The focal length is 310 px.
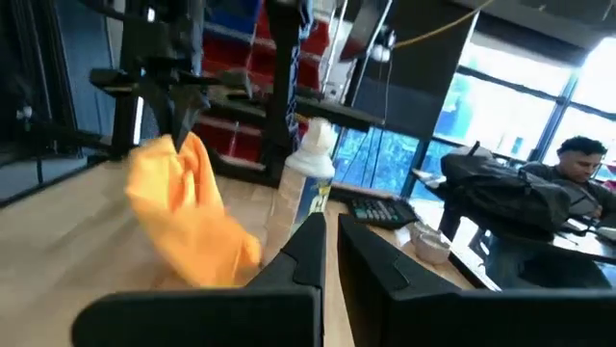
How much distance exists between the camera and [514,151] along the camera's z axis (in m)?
3.831

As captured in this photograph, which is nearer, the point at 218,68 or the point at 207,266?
the point at 207,266

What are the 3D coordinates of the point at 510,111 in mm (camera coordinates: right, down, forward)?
(2420, -739, 3698)

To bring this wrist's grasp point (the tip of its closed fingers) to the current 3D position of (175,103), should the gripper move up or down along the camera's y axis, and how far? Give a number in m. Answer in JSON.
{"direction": "up", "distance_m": 0.101}

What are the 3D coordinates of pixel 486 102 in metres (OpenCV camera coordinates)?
(2.116, -0.835, 3.673)

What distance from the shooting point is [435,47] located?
3.467m

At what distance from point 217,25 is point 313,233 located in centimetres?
279.8

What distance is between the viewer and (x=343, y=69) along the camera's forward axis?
234.1cm

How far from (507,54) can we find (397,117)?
1.445 meters

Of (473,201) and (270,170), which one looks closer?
(270,170)

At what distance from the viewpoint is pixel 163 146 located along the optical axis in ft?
1.105

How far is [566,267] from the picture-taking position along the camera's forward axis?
5.414 feet

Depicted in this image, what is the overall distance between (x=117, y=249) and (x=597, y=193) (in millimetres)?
2288

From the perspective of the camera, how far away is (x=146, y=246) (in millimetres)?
417

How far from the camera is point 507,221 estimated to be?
1.109m

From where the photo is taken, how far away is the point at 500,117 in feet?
12.201

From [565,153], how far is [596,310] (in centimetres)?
267.1

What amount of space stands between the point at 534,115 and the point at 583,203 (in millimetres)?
2828

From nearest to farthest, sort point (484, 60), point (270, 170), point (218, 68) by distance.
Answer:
point (270, 170) → point (218, 68) → point (484, 60)

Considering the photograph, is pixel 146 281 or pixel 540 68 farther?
pixel 540 68

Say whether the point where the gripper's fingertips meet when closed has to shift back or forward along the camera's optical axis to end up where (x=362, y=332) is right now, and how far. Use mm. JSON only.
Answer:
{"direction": "back", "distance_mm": 36}

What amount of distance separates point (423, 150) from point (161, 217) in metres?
3.789

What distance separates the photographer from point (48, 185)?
501mm

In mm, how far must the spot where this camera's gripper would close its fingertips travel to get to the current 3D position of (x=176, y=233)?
250

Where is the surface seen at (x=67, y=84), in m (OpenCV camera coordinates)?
(-1.774, -0.658, 2.291)

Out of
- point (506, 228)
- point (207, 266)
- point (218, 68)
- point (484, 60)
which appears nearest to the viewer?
point (207, 266)

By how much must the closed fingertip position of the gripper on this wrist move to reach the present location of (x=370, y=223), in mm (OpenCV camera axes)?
(127, 91, 582)
